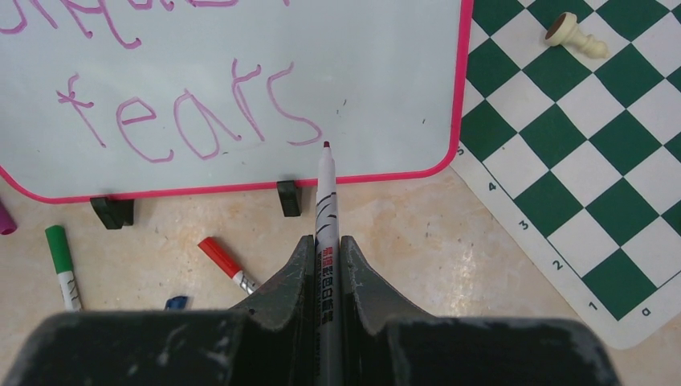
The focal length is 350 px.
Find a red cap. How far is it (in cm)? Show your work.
Location: (209, 245)
Edge pixels: (203, 239), (236, 273)
Apparent size = √((236 − 203)² + (273 − 239)²) = 47 px
Actual size ≈ 3.9 cm
Distance from the camera = focal length × actual size ÷ apparent size = 350 × 3.9 ÷ 47 = 29.0 cm
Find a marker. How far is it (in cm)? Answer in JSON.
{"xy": [55, 232], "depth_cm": 29.9}
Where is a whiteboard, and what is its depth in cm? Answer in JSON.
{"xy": [181, 96], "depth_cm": 22.1}
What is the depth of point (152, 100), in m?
0.22
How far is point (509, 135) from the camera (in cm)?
26.9
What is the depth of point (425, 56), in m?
0.20
